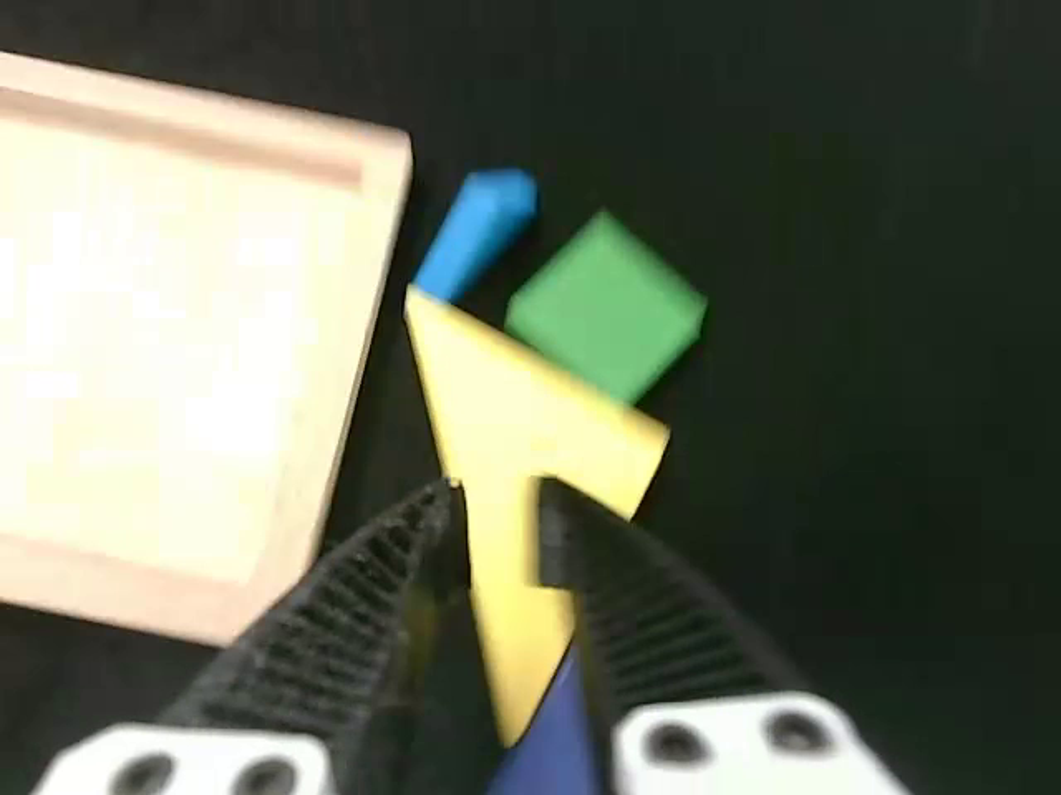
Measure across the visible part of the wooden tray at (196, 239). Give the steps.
Physical span: about 12.3 cm
Edge pixels: (103, 619), (209, 93)
Span in pixels = sqrt((209 - 103)^2 + (619 - 93)^2) = 537 px
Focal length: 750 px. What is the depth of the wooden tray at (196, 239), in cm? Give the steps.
Depth = focal length * physical span / span in pixels = 750 * 12.3 / 537 = 17.2 cm
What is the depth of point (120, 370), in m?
0.163
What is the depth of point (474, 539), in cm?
16.4
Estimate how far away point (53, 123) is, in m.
0.181
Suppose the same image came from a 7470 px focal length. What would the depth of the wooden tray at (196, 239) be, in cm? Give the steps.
Depth = focal length * physical span / span in pixels = 7470 * 12.3 / 537 = 171.1 cm
